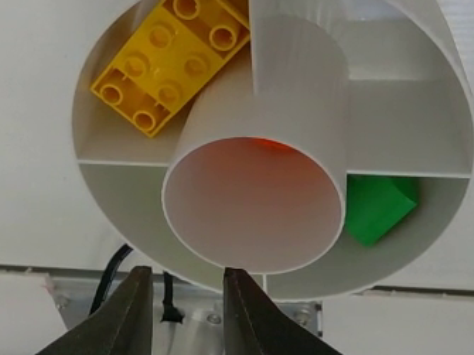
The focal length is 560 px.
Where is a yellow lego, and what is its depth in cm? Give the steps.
Pixel: (197, 27)
Edges: (150, 12), (213, 75)
Size in the image = sqrt((213 - 150)**2 + (75 - 12)**2) = 89 px
Physical size ~ 3.1 cm
Distance from the camera = focal length * physical size / size in the image = 560 * 3.1 / 89 = 19.5 cm
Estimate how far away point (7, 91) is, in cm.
32.6
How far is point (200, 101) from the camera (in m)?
0.208
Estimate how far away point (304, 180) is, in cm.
21.5
